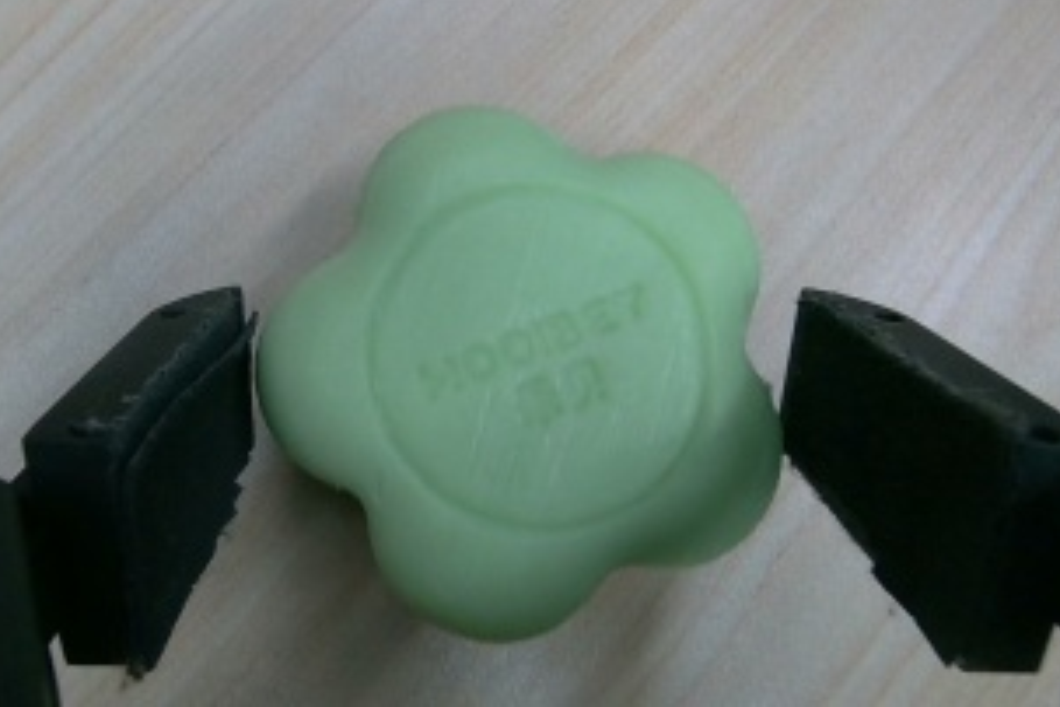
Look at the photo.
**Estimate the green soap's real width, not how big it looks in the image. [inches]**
About 2.4 in

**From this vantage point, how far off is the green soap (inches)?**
About 3.3 in

